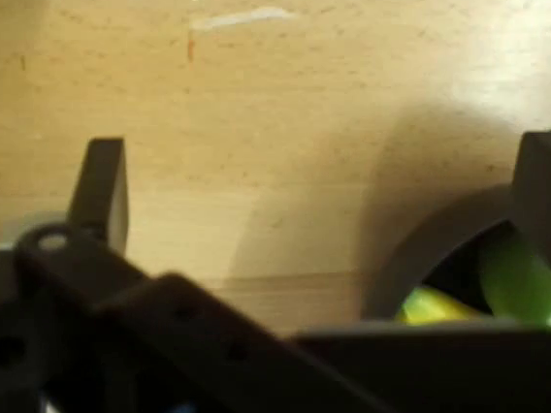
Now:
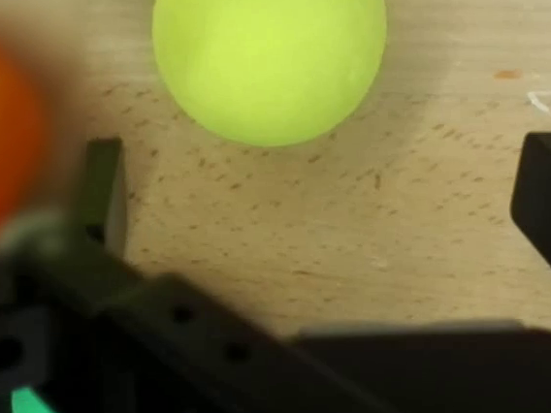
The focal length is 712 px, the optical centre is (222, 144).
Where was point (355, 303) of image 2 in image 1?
[17, 173]
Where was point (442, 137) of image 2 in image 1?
[67, 22]
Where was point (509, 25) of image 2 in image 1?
out of view
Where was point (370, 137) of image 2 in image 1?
[9, 26]
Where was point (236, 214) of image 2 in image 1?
out of view
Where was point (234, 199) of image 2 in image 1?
out of view
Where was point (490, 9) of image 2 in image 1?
out of view
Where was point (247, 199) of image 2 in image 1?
out of view
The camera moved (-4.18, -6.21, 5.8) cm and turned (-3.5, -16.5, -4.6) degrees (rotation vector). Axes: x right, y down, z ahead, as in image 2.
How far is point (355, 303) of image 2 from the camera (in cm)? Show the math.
Match in image 1: (17, 173)
Lens distortion: small
With the camera's turn undone = (17, 173) rotated by (3.5, 16.5, 4.6) degrees = (227, 121)
Parallax in y = 121 − 303 = -182 px
Pixels from centre = 121 − 144 = -23 px
Depth = (focal length × move down − pixels from centre × move ahead) ÷ parallax = (712 × (-6.21) − (-23) × 5.8) ÷ (-182) = (-4421.52 − (-133.4)) ÷ (-182) = -4288.12 ÷ (-182) = 23.6 cm
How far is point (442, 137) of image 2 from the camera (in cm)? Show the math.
Match in image 1: (67, 22)
Lens distortion: small
With the camera's turn undone = (67, 22) rotated by (3.5, 16.5, 4.6) degrees = (286, -25)
Parallax in y = -25 − 137 = -162 px
Pixels from centre = -25 − 144 = -169 px
Depth = (focal length × move down − pixels from centre × move ahead) ÷ parallax = (712 × (-6.21) − (-169) × 5.8) ÷ (-162) = (-4421.52 − (-980.2)) ÷ (-162) = -3441.32 ÷ (-162) = 21.2 cm
